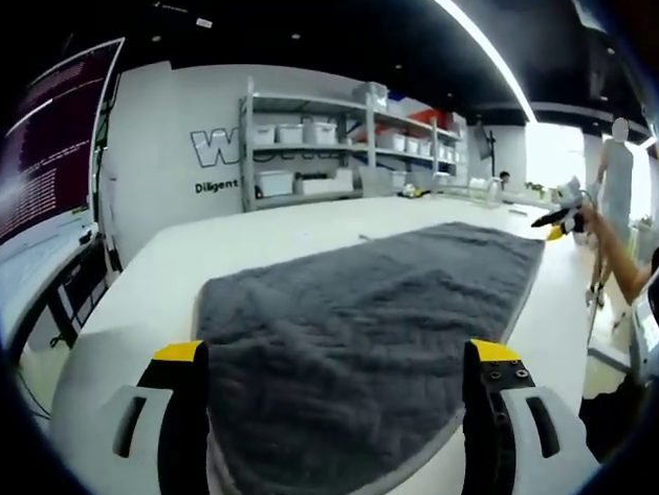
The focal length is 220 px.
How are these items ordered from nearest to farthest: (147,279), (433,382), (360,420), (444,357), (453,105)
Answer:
(360,420) → (433,382) → (444,357) → (147,279) → (453,105)

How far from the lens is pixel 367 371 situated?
5.86 inches

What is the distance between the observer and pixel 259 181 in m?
2.277

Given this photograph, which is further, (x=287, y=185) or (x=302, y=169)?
(x=302, y=169)

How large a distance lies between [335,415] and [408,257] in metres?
0.304

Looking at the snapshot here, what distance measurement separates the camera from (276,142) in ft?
7.432

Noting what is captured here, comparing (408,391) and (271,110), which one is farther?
(271,110)

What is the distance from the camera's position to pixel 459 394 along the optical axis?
11.2 cm

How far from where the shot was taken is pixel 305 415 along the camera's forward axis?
0.113 meters

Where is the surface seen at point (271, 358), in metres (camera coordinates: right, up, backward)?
(-0.048, -0.090, -0.162)

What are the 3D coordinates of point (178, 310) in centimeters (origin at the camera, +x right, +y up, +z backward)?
(-19.5, -8.1, -23.1)

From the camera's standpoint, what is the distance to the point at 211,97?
1968mm

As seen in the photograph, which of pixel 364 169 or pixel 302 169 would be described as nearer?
pixel 364 169

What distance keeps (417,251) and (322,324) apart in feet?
0.875

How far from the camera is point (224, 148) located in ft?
7.438

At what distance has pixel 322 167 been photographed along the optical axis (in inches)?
118.89

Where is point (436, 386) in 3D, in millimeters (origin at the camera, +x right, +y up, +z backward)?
(77, -101, -125)

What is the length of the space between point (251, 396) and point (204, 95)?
3.017 meters

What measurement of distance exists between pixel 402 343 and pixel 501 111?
618.7 centimetres

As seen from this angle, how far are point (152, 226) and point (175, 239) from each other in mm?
2021

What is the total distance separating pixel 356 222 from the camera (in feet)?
2.220

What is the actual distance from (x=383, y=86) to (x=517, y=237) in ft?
10.107

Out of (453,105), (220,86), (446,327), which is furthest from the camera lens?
(453,105)
